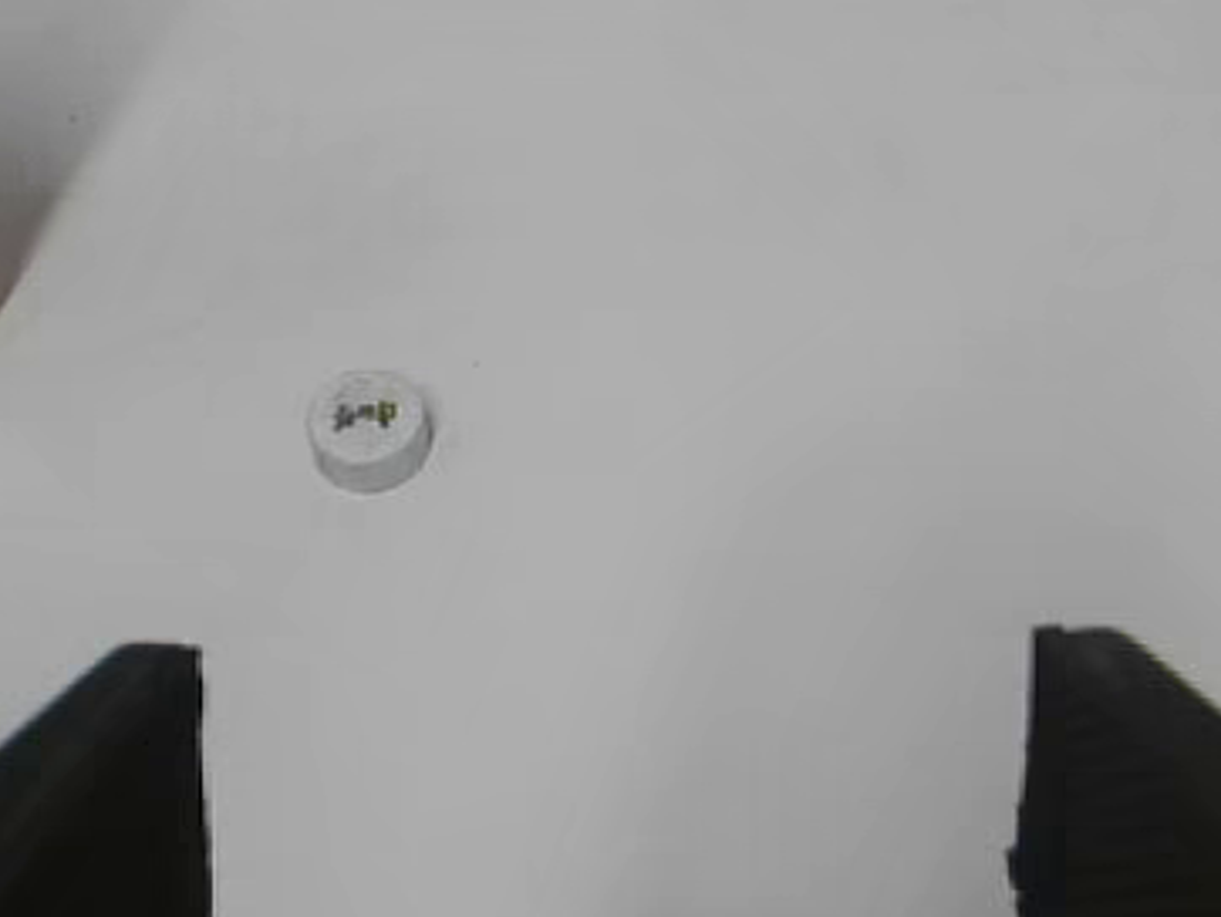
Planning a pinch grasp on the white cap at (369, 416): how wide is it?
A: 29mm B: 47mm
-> A
